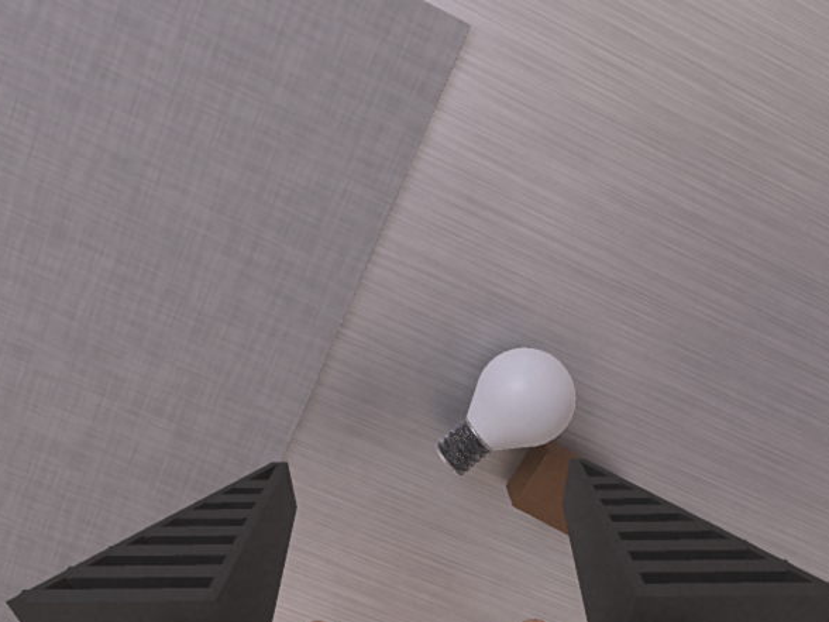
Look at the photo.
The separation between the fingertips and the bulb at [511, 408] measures 33 mm.
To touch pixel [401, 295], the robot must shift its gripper 9 mm left, 26 mm up and 58 mm forward.
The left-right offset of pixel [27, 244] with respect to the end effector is 128 mm left.
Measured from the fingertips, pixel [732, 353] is 117 mm away.
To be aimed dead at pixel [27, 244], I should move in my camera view up.
